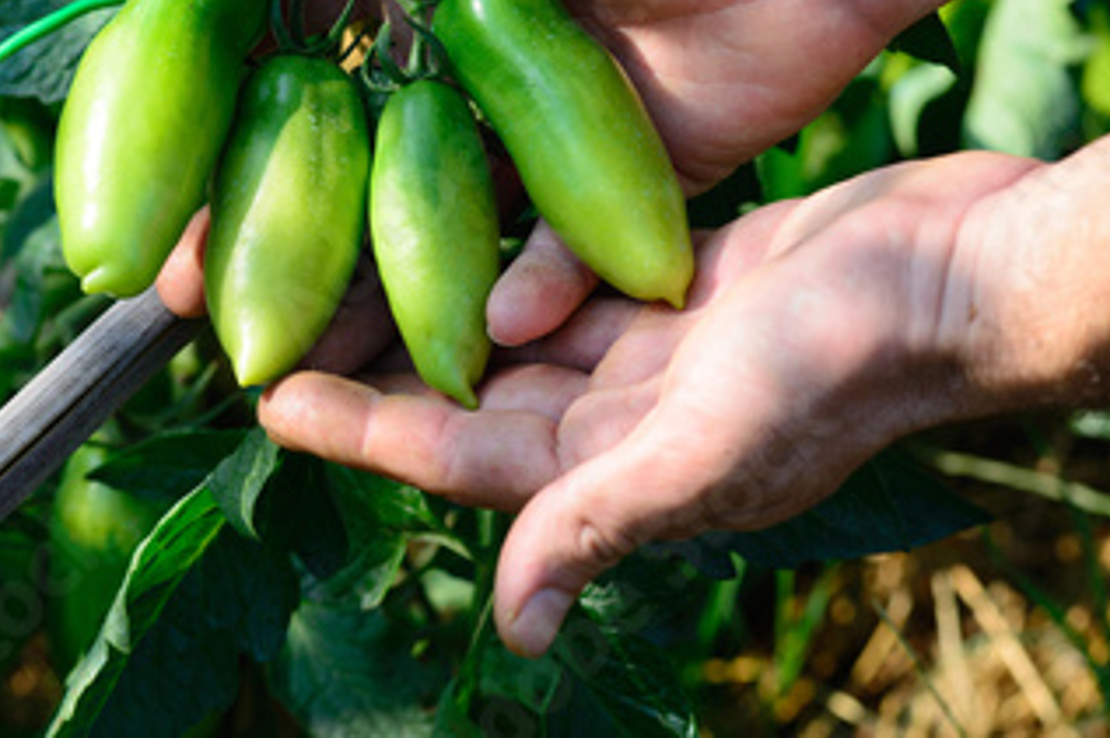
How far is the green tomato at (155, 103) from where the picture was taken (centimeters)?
approx. 59.0 cm
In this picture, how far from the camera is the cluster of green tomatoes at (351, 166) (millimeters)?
approx. 613 mm
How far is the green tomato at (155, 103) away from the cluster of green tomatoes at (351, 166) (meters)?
approx. 0.053 m
